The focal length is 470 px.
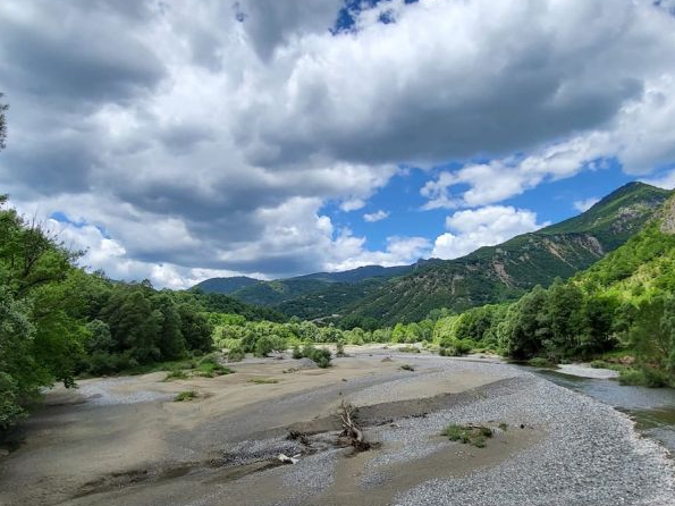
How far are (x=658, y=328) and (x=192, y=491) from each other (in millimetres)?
55405

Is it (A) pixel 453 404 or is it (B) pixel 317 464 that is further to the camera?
(A) pixel 453 404

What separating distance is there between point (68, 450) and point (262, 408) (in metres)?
13.6

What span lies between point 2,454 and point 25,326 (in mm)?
13080

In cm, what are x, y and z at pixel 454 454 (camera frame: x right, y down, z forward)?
(601, 1037, 2396)

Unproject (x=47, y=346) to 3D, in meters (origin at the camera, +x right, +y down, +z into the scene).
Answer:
(-22.92, 7.39, 36.73)

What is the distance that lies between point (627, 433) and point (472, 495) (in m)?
14.8

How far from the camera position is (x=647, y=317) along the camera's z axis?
58.1 metres

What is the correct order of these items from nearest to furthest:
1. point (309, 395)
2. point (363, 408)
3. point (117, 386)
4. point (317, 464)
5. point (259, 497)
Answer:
point (259, 497) < point (317, 464) < point (363, 408) < point (309, 395) < point (117, 386)

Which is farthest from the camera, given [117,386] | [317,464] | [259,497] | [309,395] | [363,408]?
[117,386]

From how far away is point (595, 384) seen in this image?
53343 millimetres

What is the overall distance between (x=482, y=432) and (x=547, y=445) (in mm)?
3467

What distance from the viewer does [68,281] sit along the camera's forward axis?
37590 mm

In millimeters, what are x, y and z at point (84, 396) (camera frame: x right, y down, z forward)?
(-27515, 15617, 50609)

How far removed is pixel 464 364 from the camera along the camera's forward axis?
246 ft

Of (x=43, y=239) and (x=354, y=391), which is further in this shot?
(x=354, y=391)

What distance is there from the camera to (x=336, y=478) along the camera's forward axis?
21.3 meters

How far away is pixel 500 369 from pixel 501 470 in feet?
163

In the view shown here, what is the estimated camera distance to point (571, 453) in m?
23.3

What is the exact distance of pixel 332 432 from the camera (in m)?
30.4

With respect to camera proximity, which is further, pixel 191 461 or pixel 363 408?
pixel 363 408

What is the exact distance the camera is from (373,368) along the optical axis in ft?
239

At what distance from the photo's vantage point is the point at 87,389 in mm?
56728
